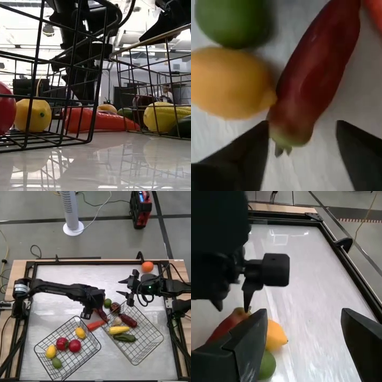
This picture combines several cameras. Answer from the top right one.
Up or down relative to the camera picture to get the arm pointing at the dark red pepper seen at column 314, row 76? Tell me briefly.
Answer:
Up, in the camera frame.
